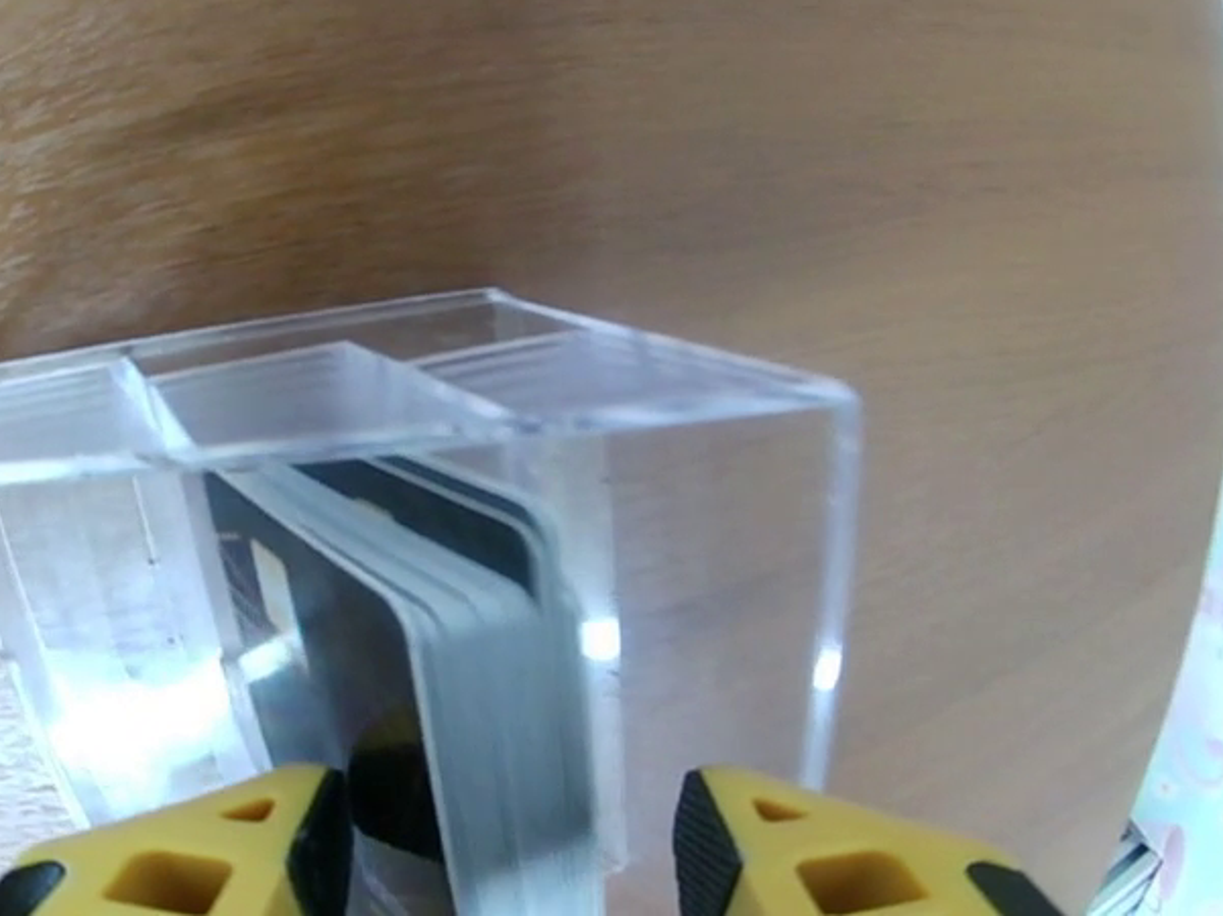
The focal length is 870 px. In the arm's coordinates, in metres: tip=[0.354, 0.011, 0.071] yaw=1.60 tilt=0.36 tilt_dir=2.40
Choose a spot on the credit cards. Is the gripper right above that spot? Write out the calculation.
Credit cards: at (475, 636)
Where the gripper would land: (560, 783)
Gap right in the image ≈ -0.009 m
Gap up in the image ≈ 0.024 m
Image right, in the arm's axes = (cos(yaw), sin(yaw)) = (cos(1.60), sin(1.60)) = (-0.029, 1.000)
Image up, in the arm's axes = (-sin(yaw), cos(yaw)) = (-1.000, -0.029)
Move = gap right · image right + gap up · image up = -0.009 · (-0.029, 1.000) + 0.024 · (-1.000, -0.029) = (-0.024, -0.010) m
New position = tip + move = (0.354, 0.011) + (-0.024, -0.010) = (0.330, 0.001) m
Length of the move = √((-0.024)² + (-0.010)²) = 0.026 m
Lined up (within 0.02 m)? 0.026 ≥ 0.02, so no
